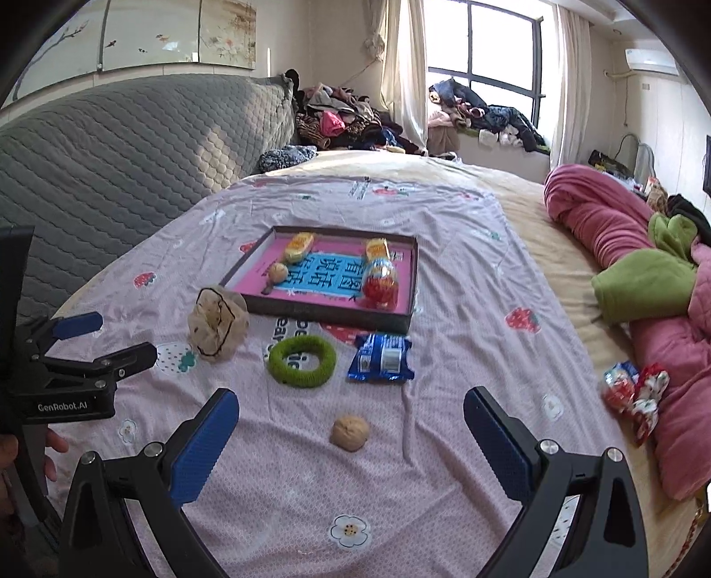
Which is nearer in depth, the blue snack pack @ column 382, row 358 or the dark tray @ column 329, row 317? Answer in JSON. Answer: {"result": "blue snack pack"}
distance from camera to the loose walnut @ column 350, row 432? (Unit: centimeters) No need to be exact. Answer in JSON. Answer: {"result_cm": 23}
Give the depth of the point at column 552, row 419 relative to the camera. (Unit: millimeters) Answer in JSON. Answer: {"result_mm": 234}
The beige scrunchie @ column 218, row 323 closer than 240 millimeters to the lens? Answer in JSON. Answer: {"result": false}
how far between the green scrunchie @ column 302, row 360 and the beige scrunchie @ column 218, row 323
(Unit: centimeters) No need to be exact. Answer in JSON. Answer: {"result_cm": 13}
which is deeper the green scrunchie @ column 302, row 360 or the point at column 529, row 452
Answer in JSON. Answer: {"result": "green scrunchie @ column 302, row 360"}
